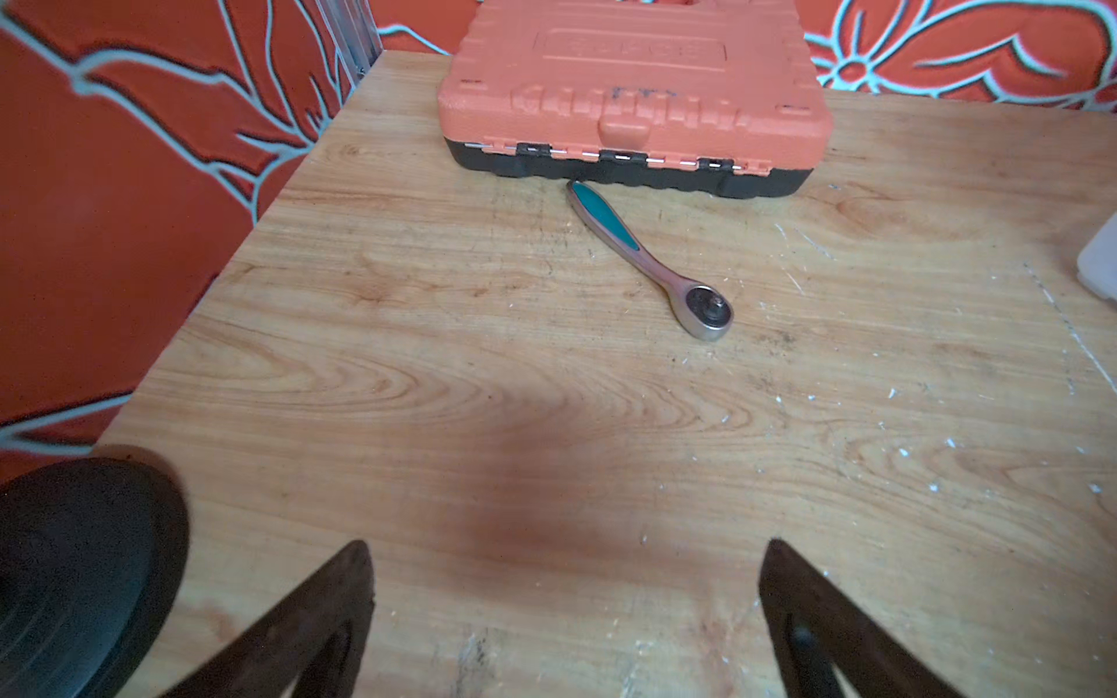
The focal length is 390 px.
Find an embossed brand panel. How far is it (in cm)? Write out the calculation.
Position in the image: (629, 47)
Endpoints: (541, 43), (725, 54)
Size in pixels = √((725 - 541)² + (54 - 43)²) = 184 px
Actual size ≈ 13.6 cm
Depth = focal length × actual size / size in pixels = 390 × 13.6 / 184 = 28.8 cm
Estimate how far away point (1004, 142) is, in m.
0.323
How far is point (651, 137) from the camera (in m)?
0.258
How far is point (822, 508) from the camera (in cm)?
18.9
